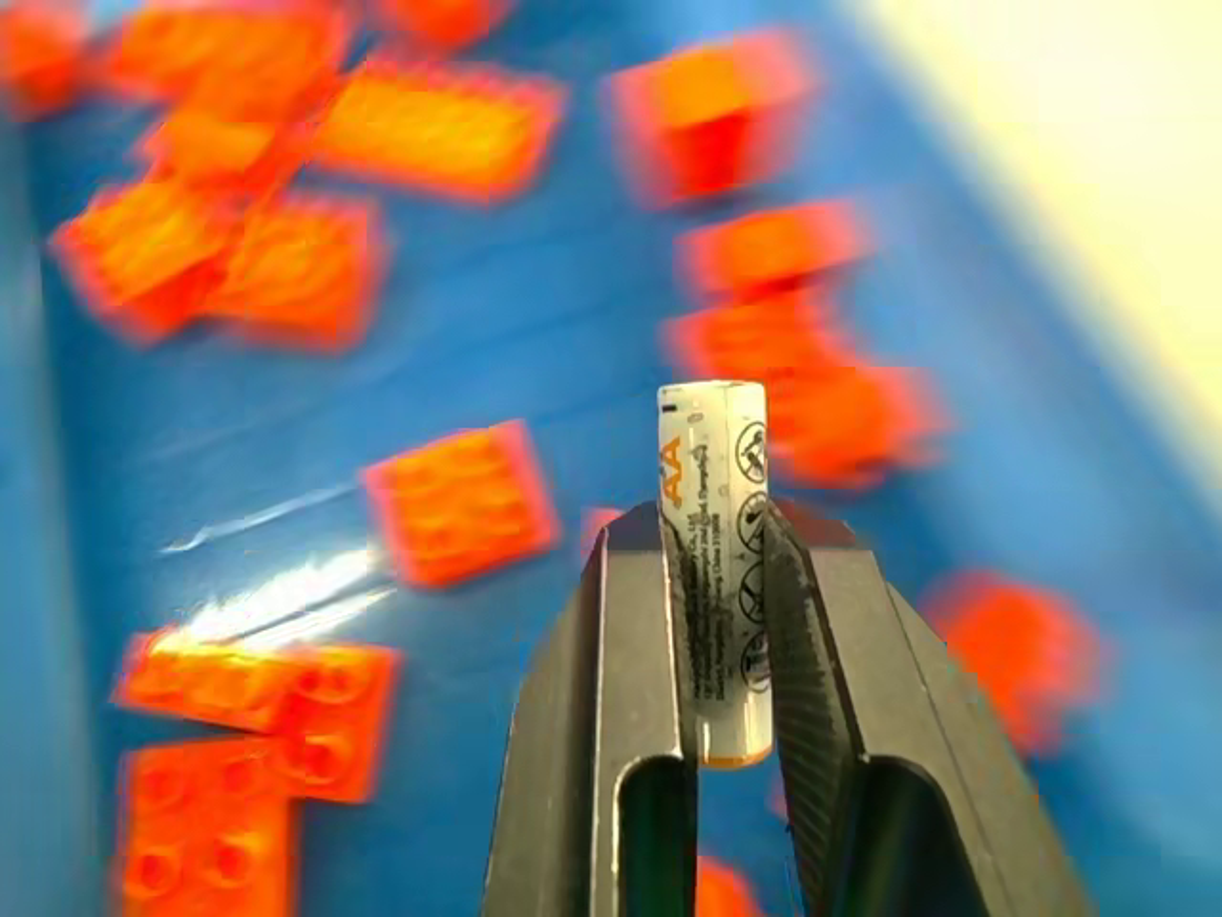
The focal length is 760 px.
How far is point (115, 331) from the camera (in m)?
0.197
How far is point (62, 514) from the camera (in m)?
0.180
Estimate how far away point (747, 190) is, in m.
0.210
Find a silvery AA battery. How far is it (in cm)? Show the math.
Pixel: (711, 421)
Endpoints: (711, 382), (718, 766)
Apparent span = sqrt((718 - 711)^2 + (766 - 382)^2) = 384 px
Physical span: about 4.7 cm
Depth = focal length * physical span / apparent span = 760 * 4.7 / 384 = 9.3 cm
